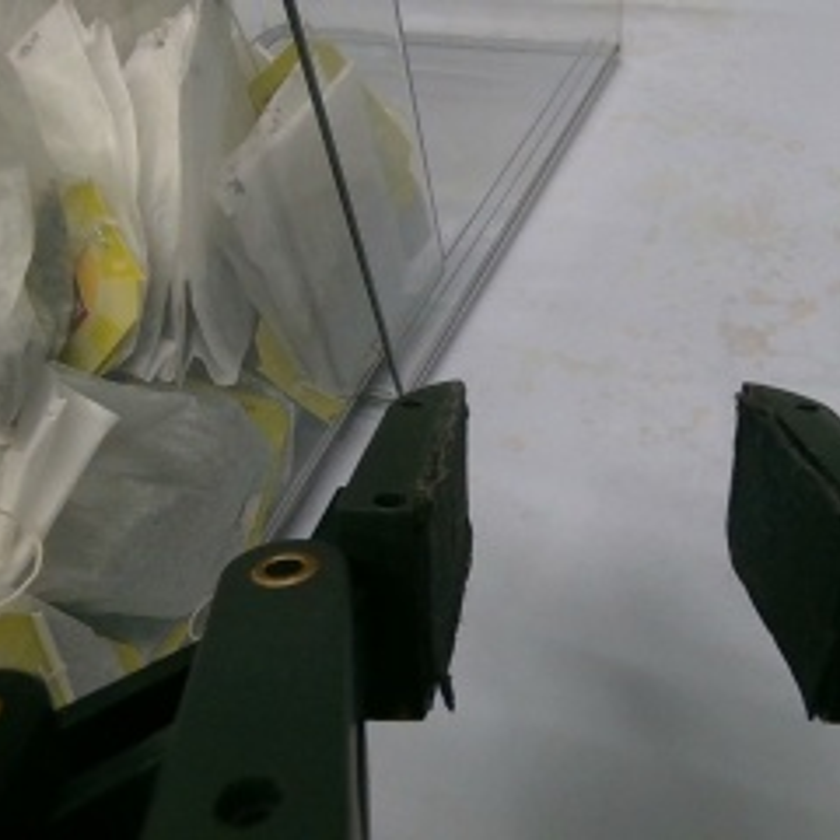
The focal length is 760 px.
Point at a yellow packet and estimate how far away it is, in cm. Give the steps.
Location: (110, 267)
Endpoints: (105, 204), (105, 365)
Size in the image = 365 - 204 = 161 px
Real size ≈ 2.4 cm
Depth = focal length × real size / size in the image = 760 × 2.4 / 161 = 11.3 cm
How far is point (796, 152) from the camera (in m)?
0.23
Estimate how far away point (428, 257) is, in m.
0.19
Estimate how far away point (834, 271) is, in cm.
19.2
